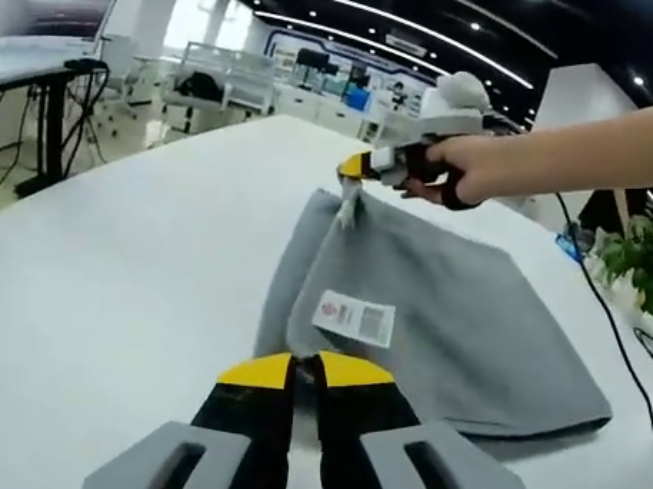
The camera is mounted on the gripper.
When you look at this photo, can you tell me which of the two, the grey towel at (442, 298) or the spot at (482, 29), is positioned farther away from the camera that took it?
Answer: spot at (482, 29)
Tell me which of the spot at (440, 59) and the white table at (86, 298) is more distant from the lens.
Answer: spot at (440, 59)
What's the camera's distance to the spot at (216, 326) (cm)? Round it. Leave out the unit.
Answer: 18
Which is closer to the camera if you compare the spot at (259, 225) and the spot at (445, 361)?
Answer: spot at (445, 361)
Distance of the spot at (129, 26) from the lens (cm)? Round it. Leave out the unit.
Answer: 245
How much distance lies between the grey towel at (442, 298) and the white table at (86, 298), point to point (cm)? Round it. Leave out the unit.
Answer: 31
